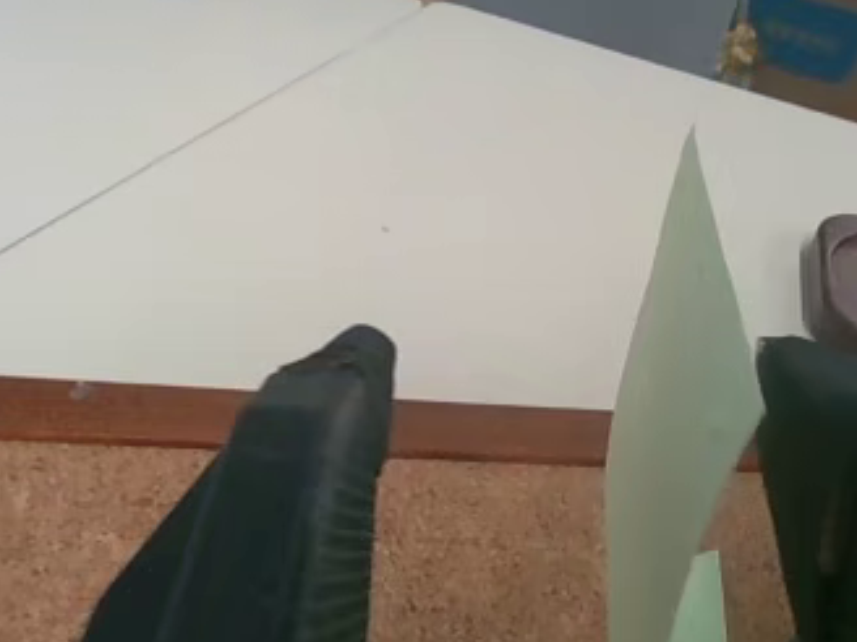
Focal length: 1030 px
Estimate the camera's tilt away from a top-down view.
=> approximately 55 degrees
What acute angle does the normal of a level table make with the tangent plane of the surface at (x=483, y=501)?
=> approximately 90 degrees
